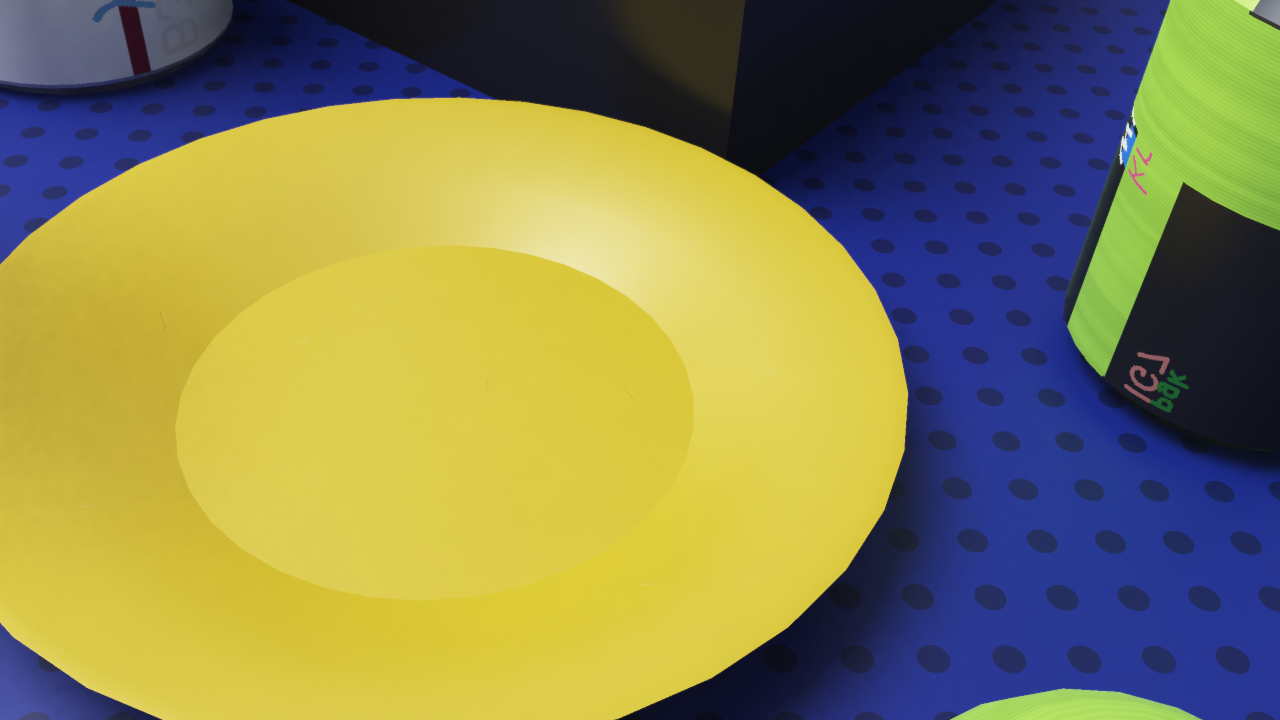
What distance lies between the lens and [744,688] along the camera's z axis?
7.71 inches

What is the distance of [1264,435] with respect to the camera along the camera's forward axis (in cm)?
23.2

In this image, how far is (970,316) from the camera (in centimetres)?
26.9

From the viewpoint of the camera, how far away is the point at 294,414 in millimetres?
229

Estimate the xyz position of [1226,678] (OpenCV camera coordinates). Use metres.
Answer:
(0.094, 0.051, 0.203)

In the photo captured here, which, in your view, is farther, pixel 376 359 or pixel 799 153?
pixel 799 153

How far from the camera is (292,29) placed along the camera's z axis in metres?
0.346

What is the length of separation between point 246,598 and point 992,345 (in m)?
0.155

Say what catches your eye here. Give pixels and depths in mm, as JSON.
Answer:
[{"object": "plate", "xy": [432, 419], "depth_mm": 230}]

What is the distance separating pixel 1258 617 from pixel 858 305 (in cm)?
8.6

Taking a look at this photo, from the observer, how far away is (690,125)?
287 mm

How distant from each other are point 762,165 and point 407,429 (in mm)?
119

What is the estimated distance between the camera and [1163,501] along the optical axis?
231 millimetres

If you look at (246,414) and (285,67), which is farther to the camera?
(285,67)

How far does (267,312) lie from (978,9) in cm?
23.4

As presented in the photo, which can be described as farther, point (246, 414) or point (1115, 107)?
point (1115, 107)

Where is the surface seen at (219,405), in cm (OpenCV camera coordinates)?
(-7.6, 0.8, 23.0)

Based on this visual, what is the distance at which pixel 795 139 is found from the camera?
0.312 m
